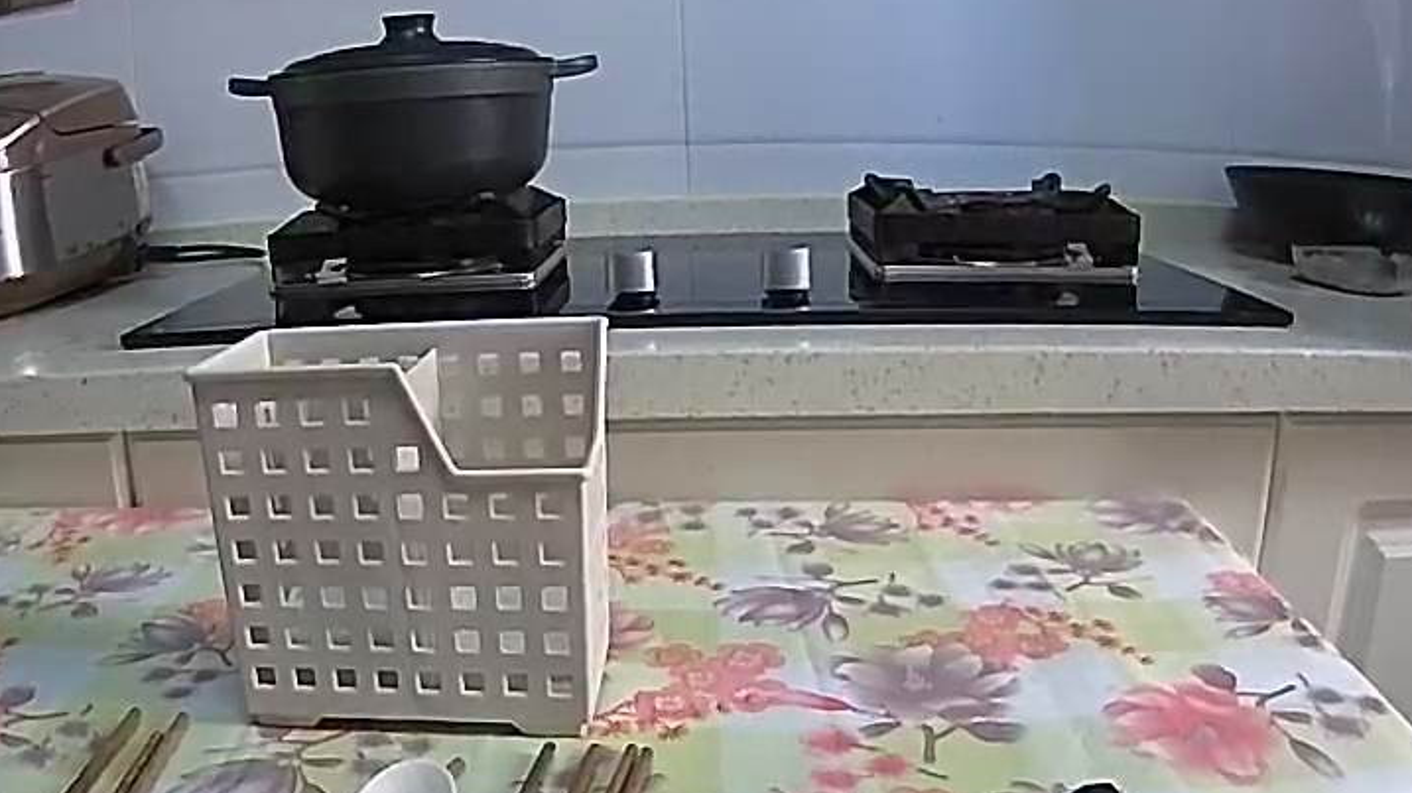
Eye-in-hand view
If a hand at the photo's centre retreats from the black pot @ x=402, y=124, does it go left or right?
right
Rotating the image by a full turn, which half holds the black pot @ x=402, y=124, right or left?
left
